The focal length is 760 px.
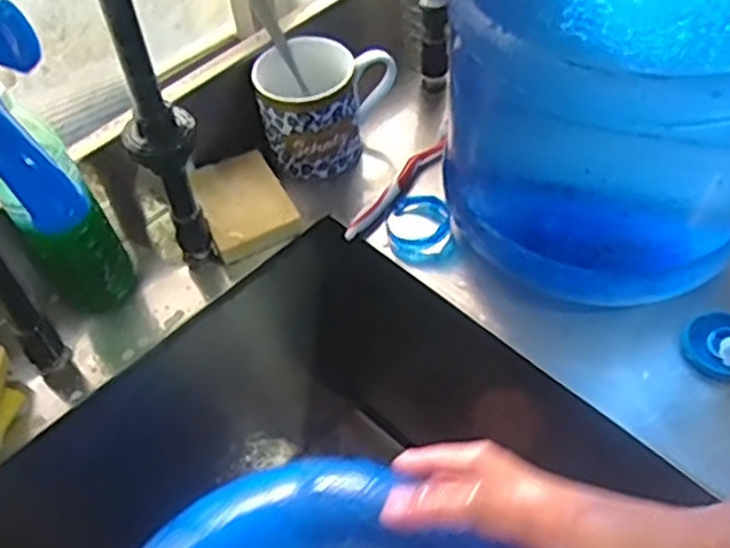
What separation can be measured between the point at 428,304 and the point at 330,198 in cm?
15.5

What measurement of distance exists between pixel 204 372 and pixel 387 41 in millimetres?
464

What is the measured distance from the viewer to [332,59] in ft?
2.265

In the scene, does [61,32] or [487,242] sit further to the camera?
[61,32]

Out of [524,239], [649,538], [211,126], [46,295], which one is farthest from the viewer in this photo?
[211,126]

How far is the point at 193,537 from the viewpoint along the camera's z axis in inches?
15.41

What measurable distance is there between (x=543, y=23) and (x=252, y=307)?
1.979 ft

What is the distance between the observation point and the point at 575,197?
1.808 ft

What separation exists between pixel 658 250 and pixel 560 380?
119 millimetres

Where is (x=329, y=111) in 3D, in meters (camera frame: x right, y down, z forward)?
(-0.031, -0.140, 0.661)

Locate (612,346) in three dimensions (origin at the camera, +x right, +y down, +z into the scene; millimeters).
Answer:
(193, 57, 594)

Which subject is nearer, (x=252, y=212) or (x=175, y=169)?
(x=175, y=169)

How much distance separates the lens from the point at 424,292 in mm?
645

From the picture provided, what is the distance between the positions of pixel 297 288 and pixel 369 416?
186mm

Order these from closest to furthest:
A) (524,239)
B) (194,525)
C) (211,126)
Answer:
(194,525) < (524,239) < (211,126)

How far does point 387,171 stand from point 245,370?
0.344 meters

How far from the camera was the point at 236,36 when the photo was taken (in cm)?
83.1

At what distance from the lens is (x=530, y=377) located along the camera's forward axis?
59.8cm

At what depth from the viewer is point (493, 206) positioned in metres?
0.586

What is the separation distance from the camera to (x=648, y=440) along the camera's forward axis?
540 mm

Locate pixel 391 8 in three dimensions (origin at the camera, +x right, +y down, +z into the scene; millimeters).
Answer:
(29, -293, 844)

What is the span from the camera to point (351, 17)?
874 millimetres
